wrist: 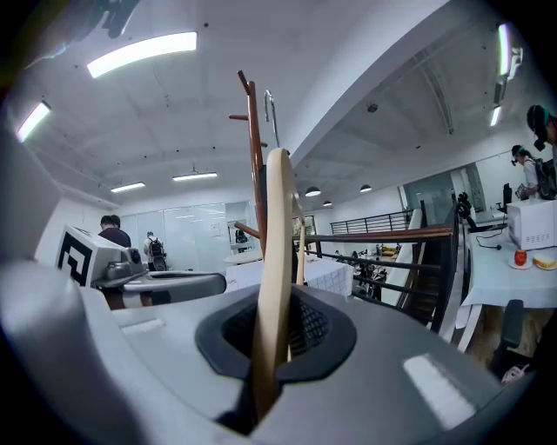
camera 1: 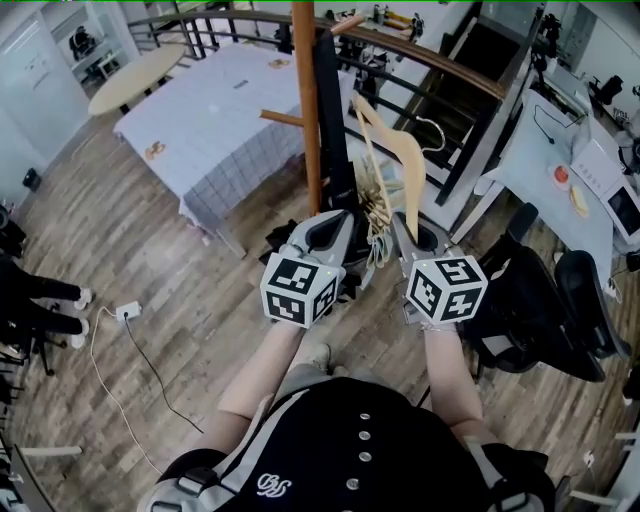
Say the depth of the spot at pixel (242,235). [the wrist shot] About 5.18 meters.
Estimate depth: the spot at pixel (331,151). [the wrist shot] About 3.79 meters.
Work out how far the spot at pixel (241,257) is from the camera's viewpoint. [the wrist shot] About 2.21 meters.
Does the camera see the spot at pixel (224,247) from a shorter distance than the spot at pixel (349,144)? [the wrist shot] No.
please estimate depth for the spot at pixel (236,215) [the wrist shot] About 4.70 meters.
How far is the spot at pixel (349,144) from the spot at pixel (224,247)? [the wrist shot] About 5.26 meters.
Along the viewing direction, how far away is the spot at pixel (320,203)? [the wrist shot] About 6.76 meters.
